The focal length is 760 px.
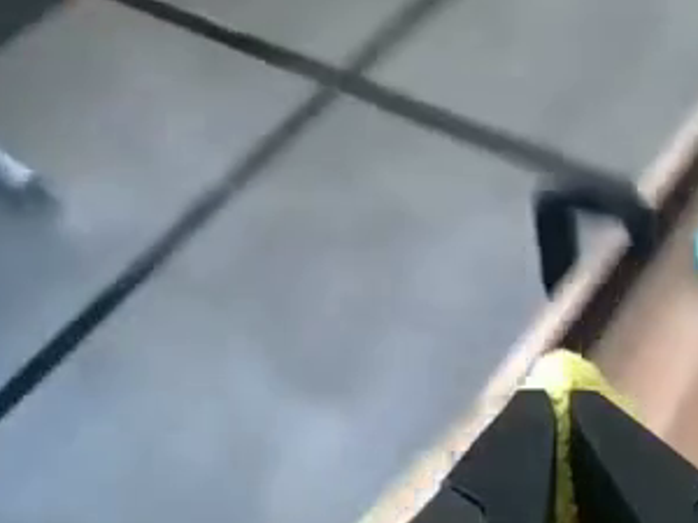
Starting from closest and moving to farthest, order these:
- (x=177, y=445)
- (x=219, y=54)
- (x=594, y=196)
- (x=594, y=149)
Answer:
(x=594, y=196) < (x=177, y=445) < (x=594, y=149) < (x=219, y=54)

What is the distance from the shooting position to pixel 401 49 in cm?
222.7

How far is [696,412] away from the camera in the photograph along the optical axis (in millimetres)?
418

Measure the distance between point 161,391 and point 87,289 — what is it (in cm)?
41.1

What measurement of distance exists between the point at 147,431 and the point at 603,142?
121.4 cm

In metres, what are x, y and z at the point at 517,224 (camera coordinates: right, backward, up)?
(0.385, -1.686, 0.085)

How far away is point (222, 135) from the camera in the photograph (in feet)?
7.23

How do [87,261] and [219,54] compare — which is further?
[219,54]

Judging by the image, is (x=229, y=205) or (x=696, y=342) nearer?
(x=696, y=342)

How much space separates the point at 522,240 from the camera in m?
1.65

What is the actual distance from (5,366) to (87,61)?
114.8 centimetres

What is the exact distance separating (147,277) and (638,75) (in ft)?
4.38

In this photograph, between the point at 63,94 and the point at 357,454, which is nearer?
the point at 357,454

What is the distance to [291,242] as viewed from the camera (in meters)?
1.87

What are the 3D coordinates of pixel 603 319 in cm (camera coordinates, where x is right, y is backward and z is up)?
(16.7, -47.6, -3.8)

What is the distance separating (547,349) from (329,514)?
1.04 m

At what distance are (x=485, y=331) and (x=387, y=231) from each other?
0.38 m

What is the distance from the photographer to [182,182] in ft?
6.99

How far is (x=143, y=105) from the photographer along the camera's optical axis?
240.5cm

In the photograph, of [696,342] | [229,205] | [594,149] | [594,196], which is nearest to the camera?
[696,342]

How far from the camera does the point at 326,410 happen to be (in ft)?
5.07

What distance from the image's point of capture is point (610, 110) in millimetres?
1830

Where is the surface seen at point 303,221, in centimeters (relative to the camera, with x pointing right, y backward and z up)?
(-10.0, -189.7, 9.4)
